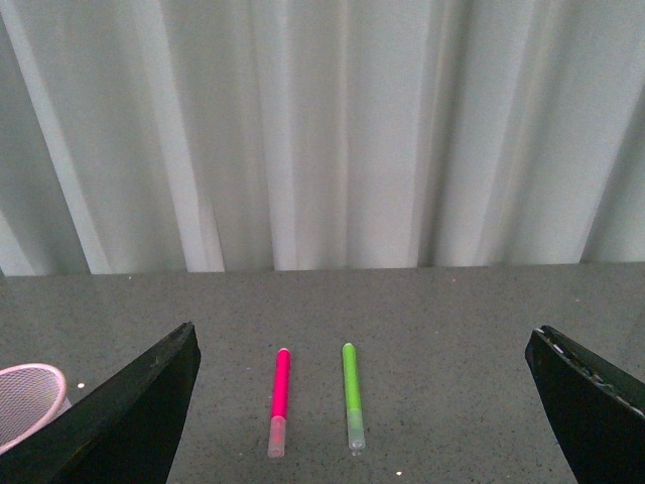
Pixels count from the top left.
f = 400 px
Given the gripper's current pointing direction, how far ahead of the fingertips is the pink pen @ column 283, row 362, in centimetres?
The pink pen is 26.2 centimetres ahead.
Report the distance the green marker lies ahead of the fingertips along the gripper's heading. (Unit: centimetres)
Roughly 21.6 centimetres.
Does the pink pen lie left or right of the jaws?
Confirmed: left.
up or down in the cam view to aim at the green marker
I'd say down.
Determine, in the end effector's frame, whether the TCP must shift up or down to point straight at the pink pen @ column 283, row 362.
Go down.
